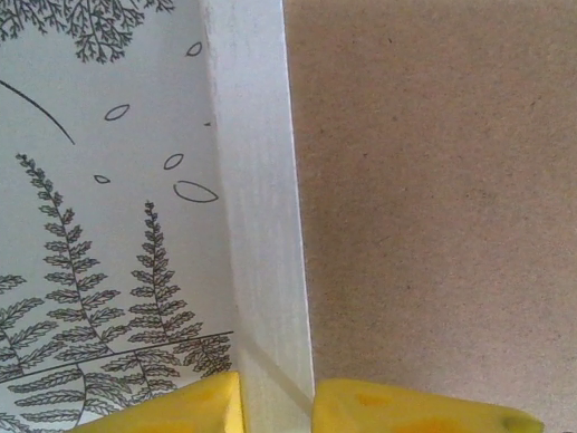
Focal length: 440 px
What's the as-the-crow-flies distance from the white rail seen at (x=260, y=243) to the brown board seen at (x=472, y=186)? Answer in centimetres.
Straight line: 4.9cm.

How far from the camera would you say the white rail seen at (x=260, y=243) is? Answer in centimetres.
Roughly 9.0cm.

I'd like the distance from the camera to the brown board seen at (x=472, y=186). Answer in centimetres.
Depth: 9.5cm.

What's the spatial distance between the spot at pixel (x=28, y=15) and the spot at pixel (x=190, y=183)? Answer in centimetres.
Roughly 4.7cm in a straight line.

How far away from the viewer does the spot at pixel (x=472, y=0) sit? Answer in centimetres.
It's about 8.9cm away.

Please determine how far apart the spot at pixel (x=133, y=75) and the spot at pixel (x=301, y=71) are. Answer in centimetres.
Estimated: 3.7cm.

